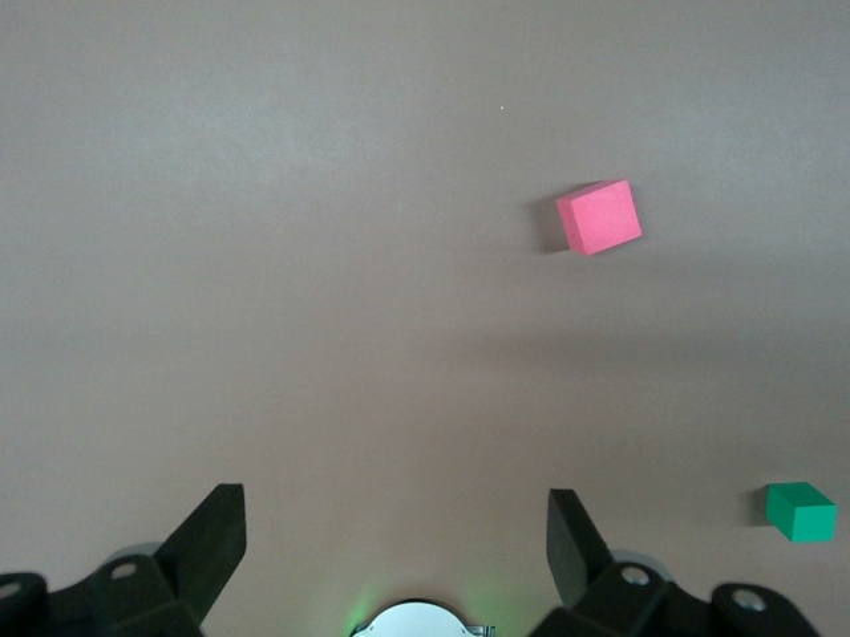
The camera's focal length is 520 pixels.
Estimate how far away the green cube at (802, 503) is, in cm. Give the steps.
Physical size ≈ 7.1 cm
Edges: (802, 482), (802, 540)
Apparent size = 540 - 482 = 58 px
Depth = focal length × physical size / apparent size = 520 × 7.1 / 58 = 63.7 cm
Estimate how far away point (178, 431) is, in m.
0.639
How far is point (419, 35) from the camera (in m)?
0.525
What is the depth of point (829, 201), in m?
0.565
